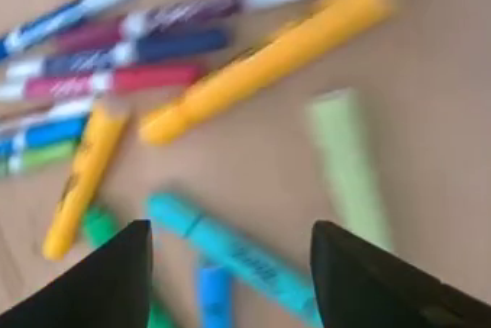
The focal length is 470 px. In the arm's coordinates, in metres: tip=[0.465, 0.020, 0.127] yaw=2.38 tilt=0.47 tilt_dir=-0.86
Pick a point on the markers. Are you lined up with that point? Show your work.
Markers: pixel (200, 89)
Spot straight below the gripper: (331, 146)
Offset right in the picture ≈ -0.060 m
Offset up in the picture ≈ 0.022 m
Picture right, in the arm's axes = (cos(yaw), sin(yaw)) = (cos(2.38), sin(2.38)) = (-0.724, 0.690)
Picture up, in the arm's axes = (-sin(yaw), cos(yaw)) = (-0.690, -0.724)
Move = offset right × picture right + offset up × picture up = -0.060 × (-0.724, 0.690) + 0.022 × (-0.690, -0.724) = (0.028, -0.057) m
Goal = tip + move = (0.465, 0.020) + (0.028, -0.057) = (0.493, -0.037) m
Length of the move = √(0.028² + (-0.057)²) = 0.064 m
Lined up (within 0.02 m)? 0.064 ≥ 0.02, so no
